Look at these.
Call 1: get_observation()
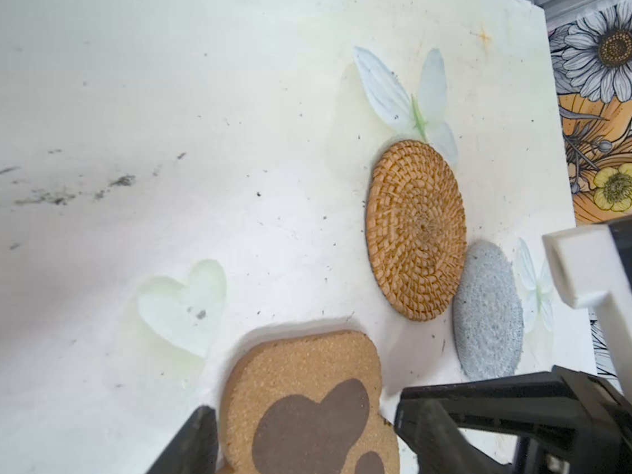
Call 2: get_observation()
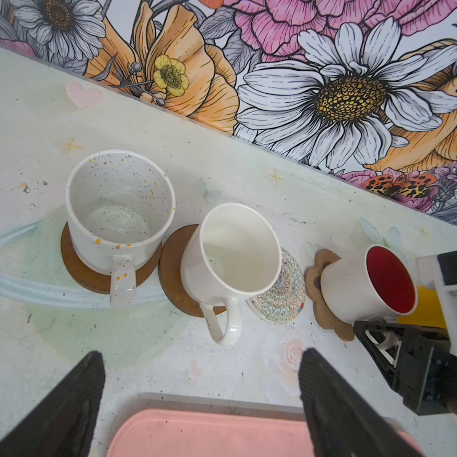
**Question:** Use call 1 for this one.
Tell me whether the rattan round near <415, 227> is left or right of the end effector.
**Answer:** Right.

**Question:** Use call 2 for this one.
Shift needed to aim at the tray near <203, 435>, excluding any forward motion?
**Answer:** Right 0.2 cm, down 20.1 cm.

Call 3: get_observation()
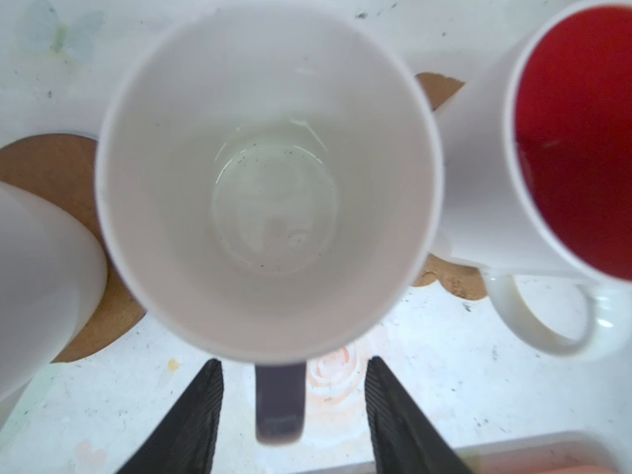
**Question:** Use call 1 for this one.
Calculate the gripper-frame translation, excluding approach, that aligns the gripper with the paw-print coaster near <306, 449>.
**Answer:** Left 0.4 cm, down 6.9 cm.

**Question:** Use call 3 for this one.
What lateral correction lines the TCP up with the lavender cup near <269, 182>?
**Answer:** Left 1.3 cm.

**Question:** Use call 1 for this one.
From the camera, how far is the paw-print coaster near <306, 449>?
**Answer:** 16.2 cm.

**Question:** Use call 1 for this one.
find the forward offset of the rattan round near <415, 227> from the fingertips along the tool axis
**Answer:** 14.4 cm.

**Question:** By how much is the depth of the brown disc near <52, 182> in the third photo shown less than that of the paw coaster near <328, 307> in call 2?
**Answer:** 22.3 cm.

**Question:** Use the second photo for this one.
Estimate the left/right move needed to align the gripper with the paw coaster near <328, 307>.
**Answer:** Right 18.2 cm.

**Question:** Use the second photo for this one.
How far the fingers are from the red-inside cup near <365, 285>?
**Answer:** 29.1 cm.

